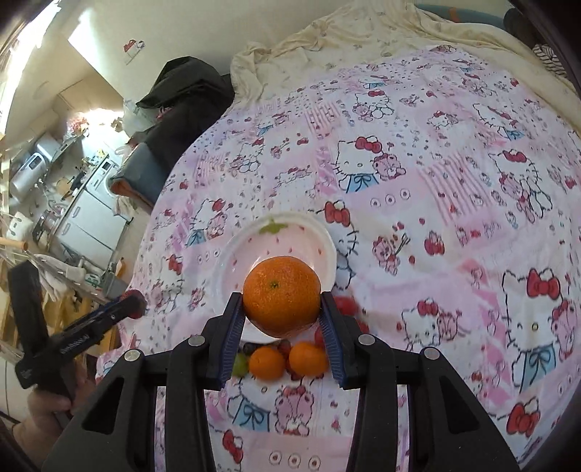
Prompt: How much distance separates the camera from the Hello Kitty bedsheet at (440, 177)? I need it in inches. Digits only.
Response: 9.5

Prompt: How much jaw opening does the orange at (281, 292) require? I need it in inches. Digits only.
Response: 1.5

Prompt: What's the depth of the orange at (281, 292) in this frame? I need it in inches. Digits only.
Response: 4.1

